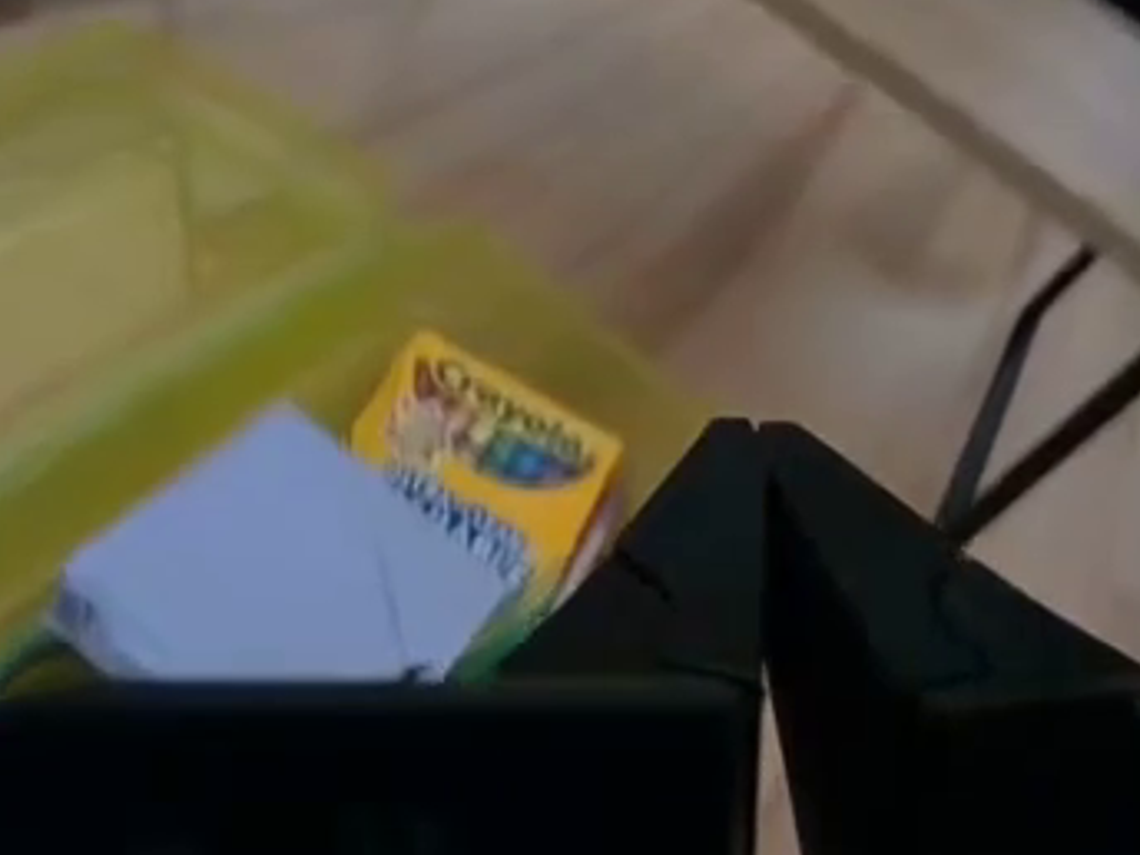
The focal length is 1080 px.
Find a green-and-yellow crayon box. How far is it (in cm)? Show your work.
Location: (492, 455)
Edge pixels: (366, 404), (581, 529)
Apparent size = √((581 − 366)² + (529 − 404)²) = 249 px
True size ≈ 7.2 cm
Distance = focal length × true size ÷ apparent size = 1080 × 7.2 ÷ 249 = 31.2 cm
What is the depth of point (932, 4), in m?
0.380
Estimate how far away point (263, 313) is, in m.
0.323
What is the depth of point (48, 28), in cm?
38.4
